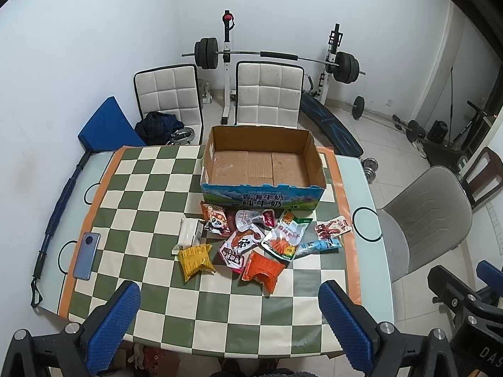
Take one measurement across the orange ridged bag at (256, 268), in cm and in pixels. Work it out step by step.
True span ~ 9.4 cm
Endpoints: (245, 263), (277, 279)
Span in the image = sqrt((277 - 245)**2 + (279 - 263)**2) = 36 px
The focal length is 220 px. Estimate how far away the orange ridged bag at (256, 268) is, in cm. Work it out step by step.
Depth = focal length * true span / span in the image = 220 * 9.4 / 36 = 57.4 cm
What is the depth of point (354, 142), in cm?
167.8
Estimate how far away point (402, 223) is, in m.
0.94
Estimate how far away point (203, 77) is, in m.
2.10
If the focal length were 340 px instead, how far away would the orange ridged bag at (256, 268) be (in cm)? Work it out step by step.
Depth = focal length * true span / span in the image = 340 * 9.4 / 36 = 88.8 cm
